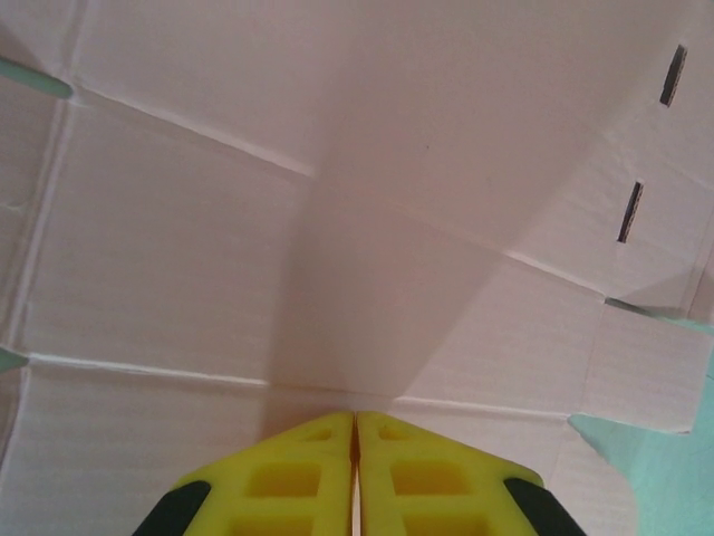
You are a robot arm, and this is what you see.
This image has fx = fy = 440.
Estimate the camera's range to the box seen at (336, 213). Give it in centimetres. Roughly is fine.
9cm
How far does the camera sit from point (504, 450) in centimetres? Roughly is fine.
13cm
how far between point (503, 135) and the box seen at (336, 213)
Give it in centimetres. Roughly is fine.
5cm
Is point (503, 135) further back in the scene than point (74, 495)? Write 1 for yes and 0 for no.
1
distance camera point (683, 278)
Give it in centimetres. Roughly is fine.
16cm
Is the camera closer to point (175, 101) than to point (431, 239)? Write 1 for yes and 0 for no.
1
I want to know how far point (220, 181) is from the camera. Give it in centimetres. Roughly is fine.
8cm
